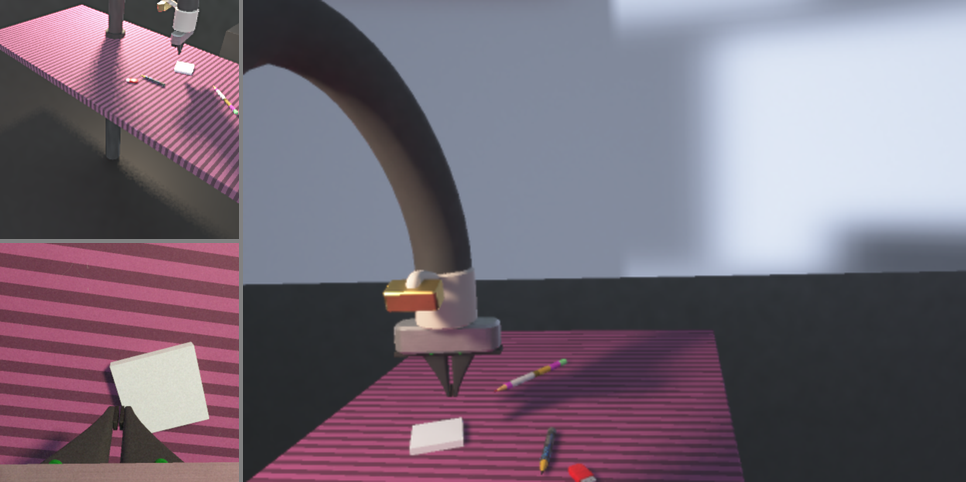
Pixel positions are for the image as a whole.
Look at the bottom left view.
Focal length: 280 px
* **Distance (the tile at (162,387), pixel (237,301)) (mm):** 84
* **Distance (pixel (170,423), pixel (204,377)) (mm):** 45
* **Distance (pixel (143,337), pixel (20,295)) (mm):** 92
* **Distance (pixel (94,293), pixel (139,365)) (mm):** 61
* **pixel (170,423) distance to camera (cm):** 22
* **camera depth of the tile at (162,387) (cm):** 21
